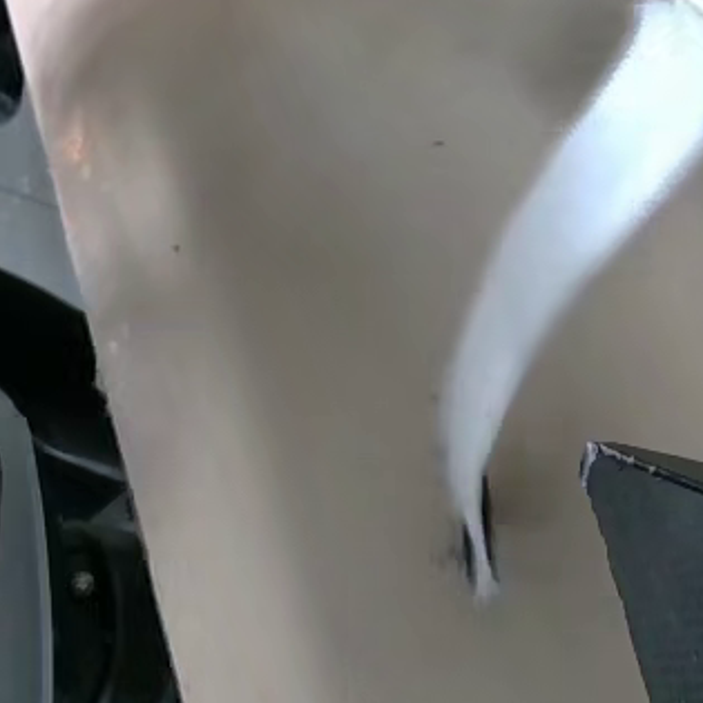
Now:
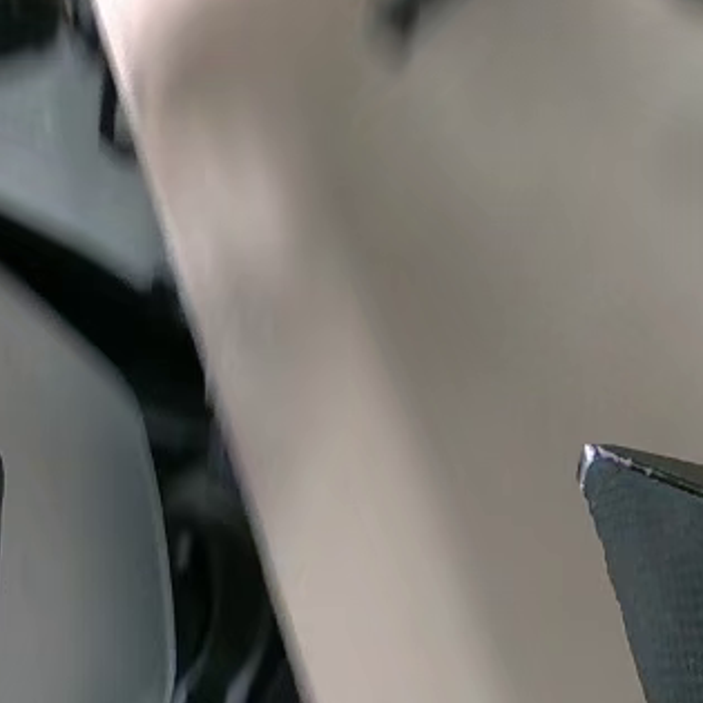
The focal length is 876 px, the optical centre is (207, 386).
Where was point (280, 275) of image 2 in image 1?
[166, 257]
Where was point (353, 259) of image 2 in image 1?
[237, 231]
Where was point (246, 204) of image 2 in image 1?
[137, 188]
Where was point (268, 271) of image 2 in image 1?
[156, 254]
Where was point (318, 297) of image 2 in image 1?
[202, 276]
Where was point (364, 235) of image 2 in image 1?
[248, 204]
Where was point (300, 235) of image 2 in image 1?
[186, 213]
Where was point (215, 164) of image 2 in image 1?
[110, 151]
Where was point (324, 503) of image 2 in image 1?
[201, 498]
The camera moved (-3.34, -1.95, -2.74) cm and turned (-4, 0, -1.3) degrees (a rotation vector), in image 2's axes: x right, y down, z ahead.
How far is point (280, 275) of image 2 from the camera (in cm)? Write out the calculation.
Match in image 1: (166, 257)
Lens distortion: small
Without the rotation = (166, 257) rotated by (4, 0, 1.3) degrees = (169, 193)
Shift in x = 169 − 280 = -111 px
Pixels from centre = 169 − 207 = -38 px
Depth = (focal length × move right − pixels from centre × move ahead) ÷ shift = (876 × (-3.34) − (-38) × (-2.74)) ÷ (-111) = (-2925.84 − 104.12) ÷ (-111) = -3029.96 ÷ (-111) = 27.3 cm
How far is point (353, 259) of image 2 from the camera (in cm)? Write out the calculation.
Match in image 1: (237, 231)
Lens distortion: small
Without the rotation = (237, 231) rotated by (4, 0, 1.3) degrees = (242, 168)
Shift in x = 242 − 353 = -111 px
Pixels from centre = 242 − 207 = 35 px
Depth = (focal length × move right − pixels from centre × move ahead) ÷ shift = (876 × (-3.34) − 35 × (-2.74)) ÷ (-111) = (-2925.84 − (-95.9)) ÷ (-111) = -2829.94 ÷ (-111) = 25.5 cm
